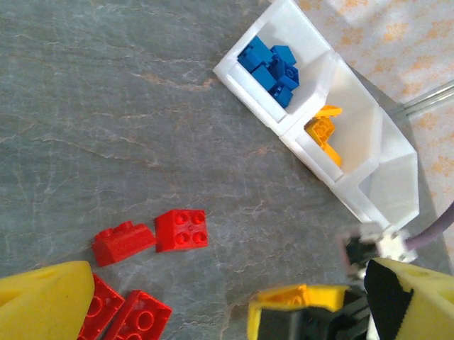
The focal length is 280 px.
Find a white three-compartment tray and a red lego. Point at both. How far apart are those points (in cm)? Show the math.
White three-compartment tray: at (374, 182), depth: about 51.6 cm
Red lego: at (180, 229), depth: about 22.7 cm
Difference across the image: about 31.7 cm
Depth difference = 51.6 - 22.7 = 28.9 cm
Total distance = sqrt(difference across the image^2 + depth difference^2) = sqrt(31.7^2 + 28.9^2) = 42.9 cm
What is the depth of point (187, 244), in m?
0.227
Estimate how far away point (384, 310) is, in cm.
8.0
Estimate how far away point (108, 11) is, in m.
0.304
